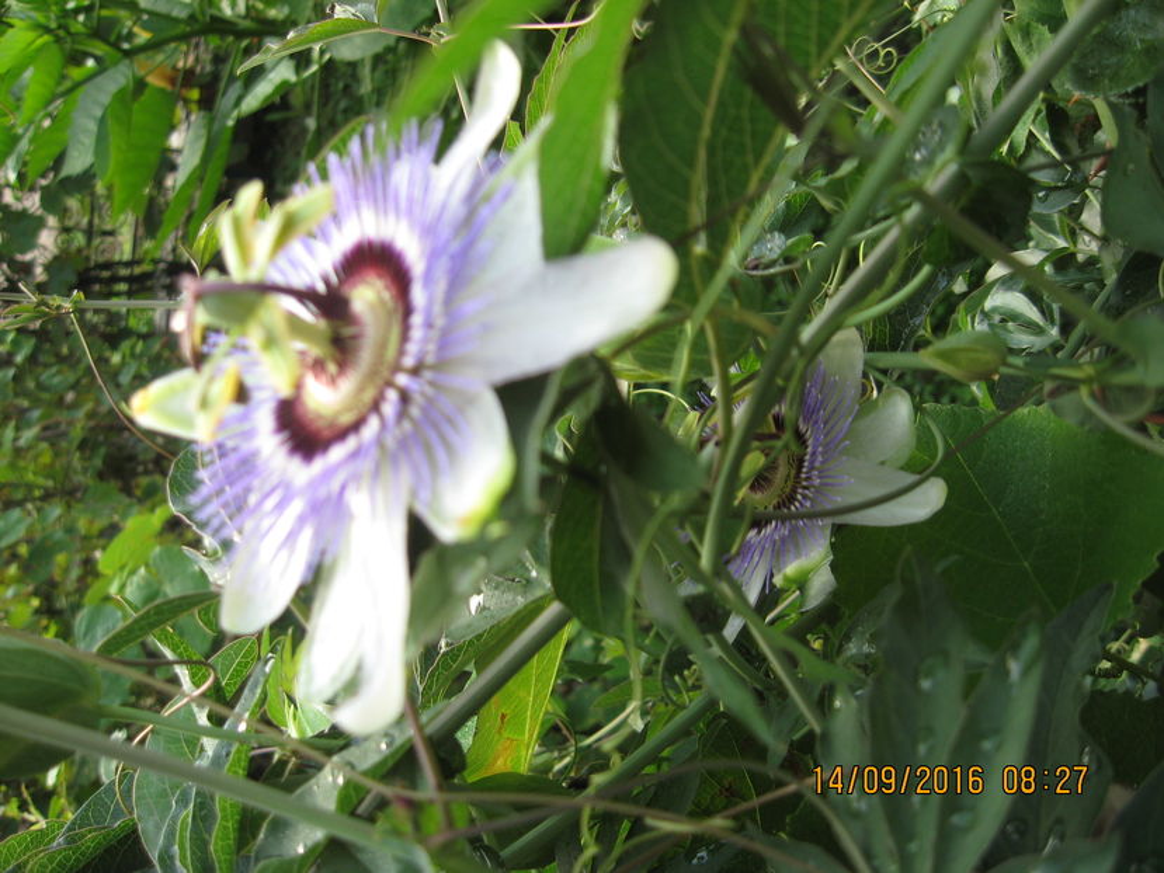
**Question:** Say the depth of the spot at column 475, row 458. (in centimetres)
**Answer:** 19 centimetres

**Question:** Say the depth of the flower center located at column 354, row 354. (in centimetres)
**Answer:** 22 centimetres

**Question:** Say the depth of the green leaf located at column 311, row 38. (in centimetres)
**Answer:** 36 centimetres

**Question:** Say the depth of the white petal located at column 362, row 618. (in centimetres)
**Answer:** 20 centimetres

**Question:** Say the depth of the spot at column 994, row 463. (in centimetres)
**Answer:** 28 centimetres

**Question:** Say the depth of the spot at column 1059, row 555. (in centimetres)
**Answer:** 27 centimetres

